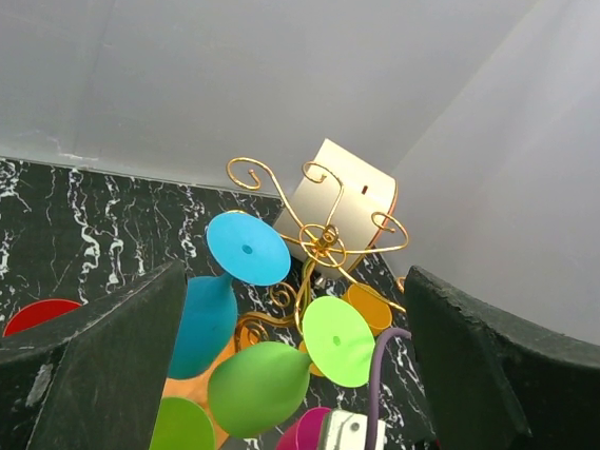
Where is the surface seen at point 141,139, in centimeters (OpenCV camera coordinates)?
(-31.1, -16.8, 80.6)

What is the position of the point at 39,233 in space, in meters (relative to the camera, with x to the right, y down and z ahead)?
(-0.401, 0.013, 0.628)

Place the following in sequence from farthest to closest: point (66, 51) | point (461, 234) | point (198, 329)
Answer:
1. point (461, 234)
2. point (66, 51)
3. point (198, 329)

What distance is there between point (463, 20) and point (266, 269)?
796 millimetres

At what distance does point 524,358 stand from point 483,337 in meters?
0.015

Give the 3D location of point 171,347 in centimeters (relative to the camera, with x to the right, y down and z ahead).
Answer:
(-4.2, 4.0, 13.4)

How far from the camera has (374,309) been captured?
2.202 feet

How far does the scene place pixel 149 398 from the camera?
0.115m

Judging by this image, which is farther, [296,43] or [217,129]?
[217,129]

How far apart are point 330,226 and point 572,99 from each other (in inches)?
26.16

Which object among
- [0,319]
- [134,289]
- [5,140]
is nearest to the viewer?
[134,289]

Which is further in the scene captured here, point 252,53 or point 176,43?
point 252,53

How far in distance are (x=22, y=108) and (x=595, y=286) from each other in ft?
3.394

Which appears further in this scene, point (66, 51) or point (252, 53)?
point (252, 53)

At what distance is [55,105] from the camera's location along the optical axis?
694 millimetres

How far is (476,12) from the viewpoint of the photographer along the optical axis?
2.789 ft

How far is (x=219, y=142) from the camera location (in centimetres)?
88.6

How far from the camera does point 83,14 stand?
615 millimetres

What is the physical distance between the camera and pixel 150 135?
2.647 ft

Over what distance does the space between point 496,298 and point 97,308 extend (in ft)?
3.012

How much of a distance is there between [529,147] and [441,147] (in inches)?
8.87

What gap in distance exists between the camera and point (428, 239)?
3.396 feet

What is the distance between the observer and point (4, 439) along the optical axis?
62 mm
